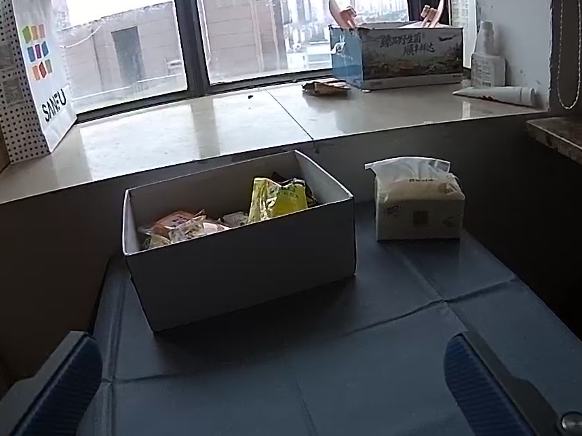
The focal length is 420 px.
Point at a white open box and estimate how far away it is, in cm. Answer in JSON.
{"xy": [243, 247], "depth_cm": 49.8}
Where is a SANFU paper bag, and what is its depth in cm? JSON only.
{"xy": [33, 71], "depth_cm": 81.5}
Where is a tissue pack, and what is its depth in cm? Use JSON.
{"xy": [416, 198], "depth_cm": 59.3}
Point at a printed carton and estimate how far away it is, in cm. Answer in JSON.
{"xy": [396, 54], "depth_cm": 95.7}
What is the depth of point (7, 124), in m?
0.804
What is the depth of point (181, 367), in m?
0.454
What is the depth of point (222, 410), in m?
0.394
